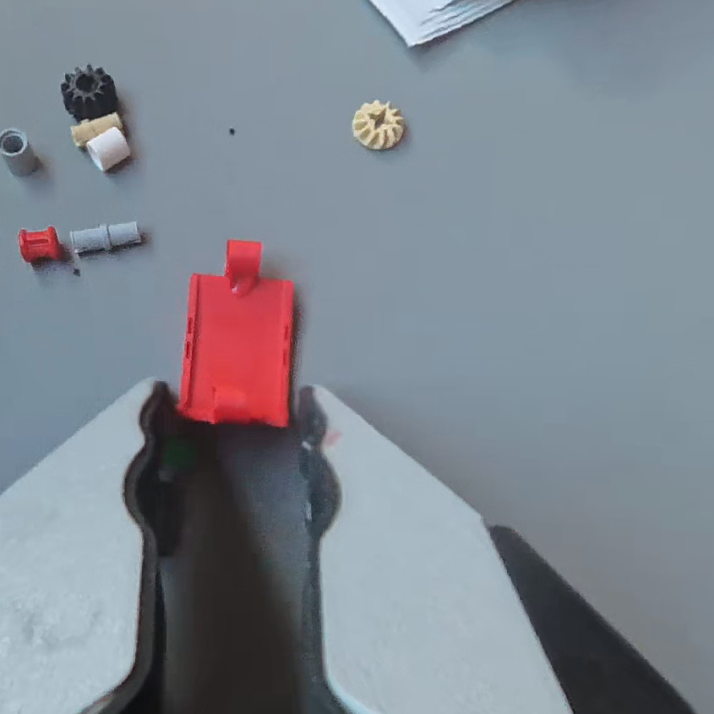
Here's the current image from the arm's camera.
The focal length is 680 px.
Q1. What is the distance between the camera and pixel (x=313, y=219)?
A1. 6.8 inches.

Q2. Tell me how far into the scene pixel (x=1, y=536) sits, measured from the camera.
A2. 3.2 inches.

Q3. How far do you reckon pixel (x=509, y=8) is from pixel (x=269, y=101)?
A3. 2.8 inches.

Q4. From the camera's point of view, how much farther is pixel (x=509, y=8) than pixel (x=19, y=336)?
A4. 2.2 inches.

